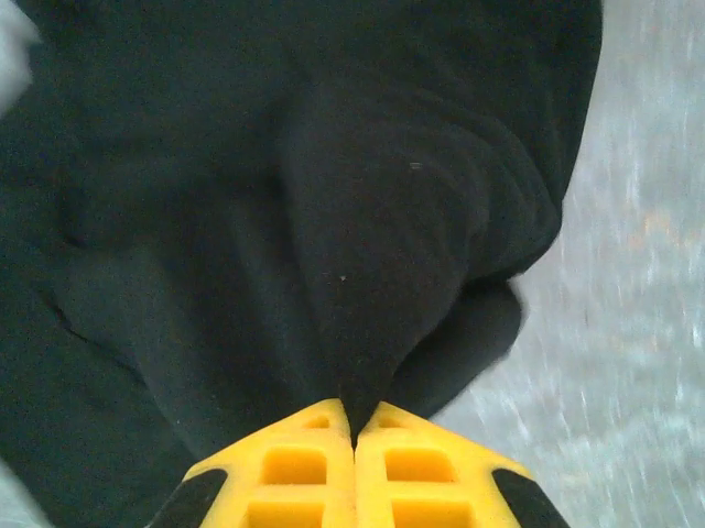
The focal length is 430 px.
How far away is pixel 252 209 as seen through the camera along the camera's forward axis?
0.931ft

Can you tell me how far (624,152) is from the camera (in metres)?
0.288

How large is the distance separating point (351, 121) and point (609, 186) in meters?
0.179

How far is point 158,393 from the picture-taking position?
0.265 metres

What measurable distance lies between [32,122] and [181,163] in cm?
11.4

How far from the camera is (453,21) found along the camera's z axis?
282mm

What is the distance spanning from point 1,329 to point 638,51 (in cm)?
47.7

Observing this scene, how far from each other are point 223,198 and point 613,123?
10.55 inches

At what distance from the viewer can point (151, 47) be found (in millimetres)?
290

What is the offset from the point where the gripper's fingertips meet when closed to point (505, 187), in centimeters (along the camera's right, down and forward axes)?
(8.8, -7.9, 16.3)

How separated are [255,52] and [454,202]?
0.170 metres

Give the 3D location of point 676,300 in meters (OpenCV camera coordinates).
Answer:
(0.214, 0.027, 0.285)

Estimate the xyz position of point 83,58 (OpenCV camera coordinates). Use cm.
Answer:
(-18.9, -13.9, 29.4)

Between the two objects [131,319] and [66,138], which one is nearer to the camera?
[131,319]

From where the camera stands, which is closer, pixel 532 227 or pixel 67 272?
pixel 532 227

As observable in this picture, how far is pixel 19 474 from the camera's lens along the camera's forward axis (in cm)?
30.0

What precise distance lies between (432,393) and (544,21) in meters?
0.254

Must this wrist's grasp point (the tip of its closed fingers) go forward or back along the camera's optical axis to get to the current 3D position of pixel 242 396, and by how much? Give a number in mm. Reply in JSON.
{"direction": "forward", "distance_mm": 164}

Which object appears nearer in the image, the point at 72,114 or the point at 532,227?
the point at 532,227

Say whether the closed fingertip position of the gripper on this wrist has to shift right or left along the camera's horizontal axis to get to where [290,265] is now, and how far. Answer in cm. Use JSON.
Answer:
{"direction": "left", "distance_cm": 4.2}

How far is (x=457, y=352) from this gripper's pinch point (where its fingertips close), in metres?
0.174

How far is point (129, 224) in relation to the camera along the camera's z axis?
0.943 feet

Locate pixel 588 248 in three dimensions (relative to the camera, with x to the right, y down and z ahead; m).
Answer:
(0.156, -0.008, 0.289)

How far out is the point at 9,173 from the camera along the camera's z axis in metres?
0.297

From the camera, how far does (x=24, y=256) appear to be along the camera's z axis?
297 mm
